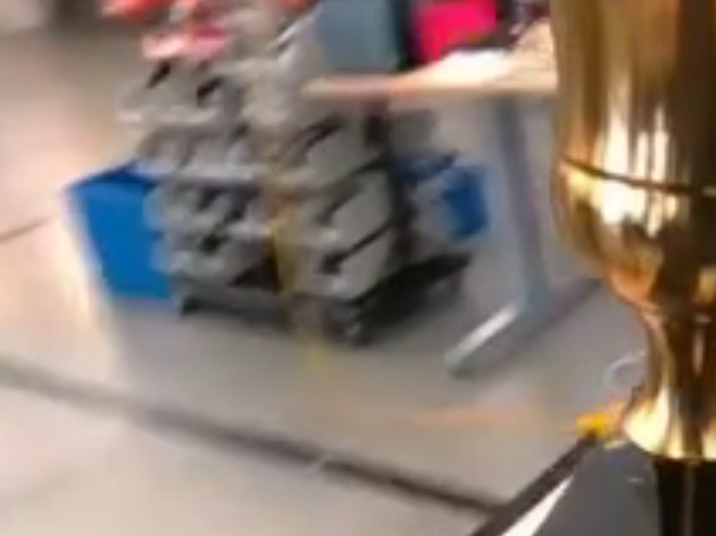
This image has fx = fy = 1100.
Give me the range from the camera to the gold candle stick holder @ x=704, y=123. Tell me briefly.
It's 8cm away.
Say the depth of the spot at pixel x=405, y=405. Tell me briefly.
Roughly 269cm from the viewpoint.
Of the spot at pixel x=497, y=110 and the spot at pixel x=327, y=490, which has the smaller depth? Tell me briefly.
The spot at pixel x=327, y=490 is nearer.
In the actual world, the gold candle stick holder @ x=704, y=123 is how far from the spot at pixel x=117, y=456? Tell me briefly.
Roughly 280cm in a straight line.
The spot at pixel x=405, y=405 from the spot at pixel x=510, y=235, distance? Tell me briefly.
Estimated: 59cm.
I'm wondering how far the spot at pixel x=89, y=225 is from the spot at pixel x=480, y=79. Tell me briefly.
roughly 182cm
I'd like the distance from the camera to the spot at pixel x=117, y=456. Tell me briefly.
Its depth is about 278cm.
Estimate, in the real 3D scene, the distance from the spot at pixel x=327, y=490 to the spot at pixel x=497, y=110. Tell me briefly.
About 107cm, straight-line.
